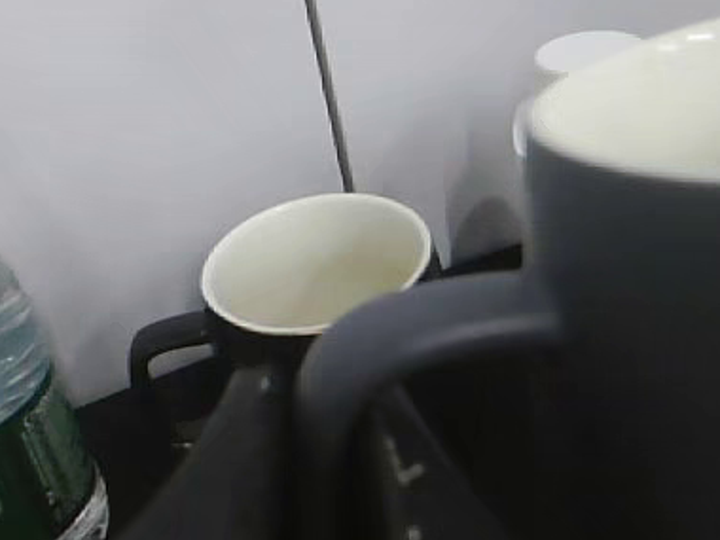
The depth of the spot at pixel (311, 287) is 356mm.
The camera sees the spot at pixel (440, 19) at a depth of 389mm.
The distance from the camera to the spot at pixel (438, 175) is 423mm.
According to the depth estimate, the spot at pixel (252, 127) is 377mm from the camera.
